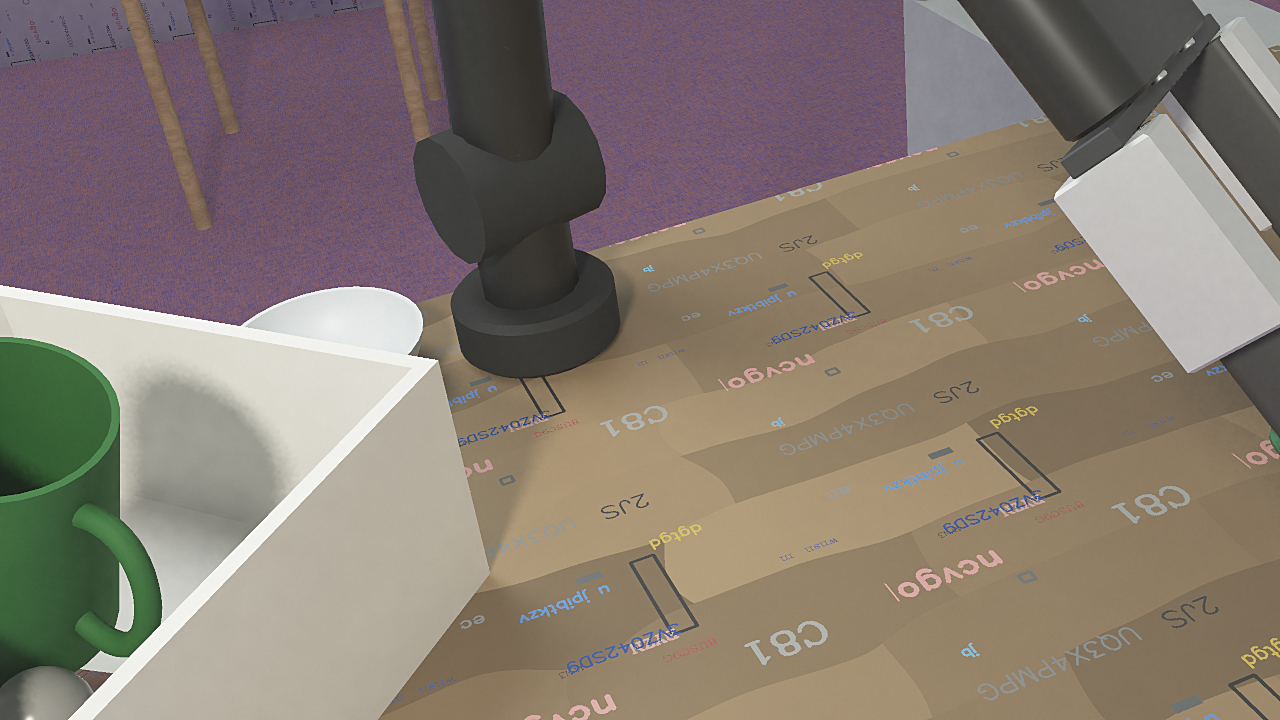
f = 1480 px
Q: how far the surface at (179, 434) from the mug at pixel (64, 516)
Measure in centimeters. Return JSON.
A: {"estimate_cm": 19.2}
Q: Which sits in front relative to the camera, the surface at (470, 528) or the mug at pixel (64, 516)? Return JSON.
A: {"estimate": "mug at pixel (64, 516)"}
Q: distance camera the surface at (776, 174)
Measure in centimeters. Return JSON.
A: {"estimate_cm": 230.7}
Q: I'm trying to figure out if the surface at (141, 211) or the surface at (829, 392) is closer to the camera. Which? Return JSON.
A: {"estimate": "surface at (829, 392)"}
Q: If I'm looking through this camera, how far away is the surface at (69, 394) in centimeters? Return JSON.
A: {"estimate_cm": 57.9}
